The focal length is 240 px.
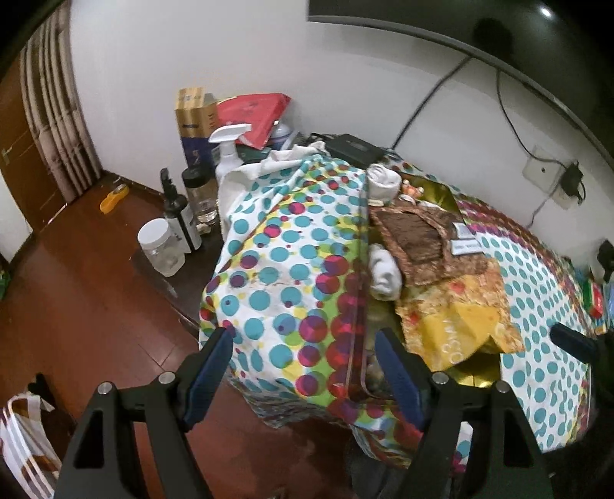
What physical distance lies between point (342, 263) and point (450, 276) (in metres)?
0.134

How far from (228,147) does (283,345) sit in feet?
1.254

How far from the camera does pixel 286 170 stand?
1.418ft

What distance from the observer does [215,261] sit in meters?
0.476

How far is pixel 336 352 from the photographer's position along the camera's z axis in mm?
226

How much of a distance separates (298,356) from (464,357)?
16.1cm

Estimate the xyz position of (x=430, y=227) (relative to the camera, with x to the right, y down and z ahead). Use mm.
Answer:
(136, -40, 223)

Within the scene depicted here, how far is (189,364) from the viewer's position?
3.14 inches

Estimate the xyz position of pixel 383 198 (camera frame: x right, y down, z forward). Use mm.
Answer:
(120, -100, 330)

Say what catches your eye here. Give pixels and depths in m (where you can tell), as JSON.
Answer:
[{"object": "striped bag", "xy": [23, 441]}, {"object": "yellow-orange bag", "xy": [461, 323], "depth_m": 0.179}, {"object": "white spray bottle", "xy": [230, 150], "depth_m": 0.415}, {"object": "brown patterned packet", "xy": [416, 238], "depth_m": 0.222}, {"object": "red box", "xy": [253, 115], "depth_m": 0.461}, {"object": "blue-gold carton", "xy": [192, 123], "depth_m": 0.382}]

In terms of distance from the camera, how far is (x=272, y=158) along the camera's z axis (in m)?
0.434

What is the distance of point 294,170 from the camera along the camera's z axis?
43.4 cm

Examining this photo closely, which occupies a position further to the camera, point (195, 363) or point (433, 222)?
point (433, 222)

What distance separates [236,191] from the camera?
1.299 feet

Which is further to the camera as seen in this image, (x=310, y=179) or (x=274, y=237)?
(x=310, y=179)

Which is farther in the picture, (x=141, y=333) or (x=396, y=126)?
(x=141, y=333)

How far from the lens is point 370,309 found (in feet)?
0.819

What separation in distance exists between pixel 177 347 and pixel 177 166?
83.0cm
